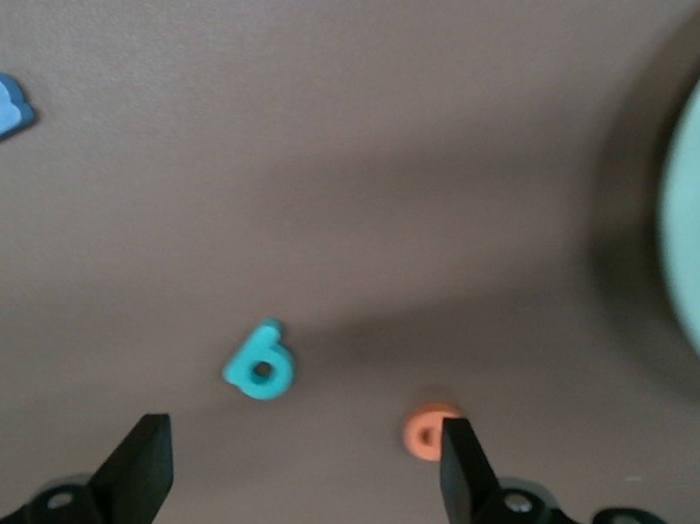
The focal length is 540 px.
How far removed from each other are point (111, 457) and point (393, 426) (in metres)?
0.15

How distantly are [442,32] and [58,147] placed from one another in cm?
15.6

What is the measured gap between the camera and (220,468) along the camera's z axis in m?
0.25

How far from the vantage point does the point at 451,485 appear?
0.14 metres

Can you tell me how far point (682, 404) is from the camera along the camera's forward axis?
25.0 centimetres

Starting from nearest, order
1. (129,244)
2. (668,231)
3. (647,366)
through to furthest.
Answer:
(668,231)
(129,244)
(647,366)

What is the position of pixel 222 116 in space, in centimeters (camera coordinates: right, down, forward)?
(-5.0, -5.7, 20.9)

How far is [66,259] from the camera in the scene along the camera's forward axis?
0.22 m

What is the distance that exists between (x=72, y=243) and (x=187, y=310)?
5.4 centimetres

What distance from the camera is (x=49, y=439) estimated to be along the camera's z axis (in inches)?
9.75

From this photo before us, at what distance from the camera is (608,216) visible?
22.3 centimetres

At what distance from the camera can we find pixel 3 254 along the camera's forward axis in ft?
0.73

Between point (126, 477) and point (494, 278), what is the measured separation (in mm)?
160

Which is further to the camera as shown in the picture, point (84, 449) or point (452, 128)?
point (84, 449)

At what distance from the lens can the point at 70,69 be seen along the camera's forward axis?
20.2 centimetres

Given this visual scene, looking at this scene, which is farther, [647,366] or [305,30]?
[647,366]

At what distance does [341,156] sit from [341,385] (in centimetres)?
10.2

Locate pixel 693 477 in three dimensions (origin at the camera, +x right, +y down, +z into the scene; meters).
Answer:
(0.163, 0.102, 0.261)

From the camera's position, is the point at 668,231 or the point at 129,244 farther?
the point at 129,244

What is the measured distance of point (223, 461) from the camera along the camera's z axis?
254 millimetres

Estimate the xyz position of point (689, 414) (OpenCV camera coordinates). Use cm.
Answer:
(15.6, 7.0, 25.1)

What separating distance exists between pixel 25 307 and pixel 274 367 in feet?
0.36

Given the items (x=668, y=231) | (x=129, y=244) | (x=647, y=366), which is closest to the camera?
(x=668, y=231)
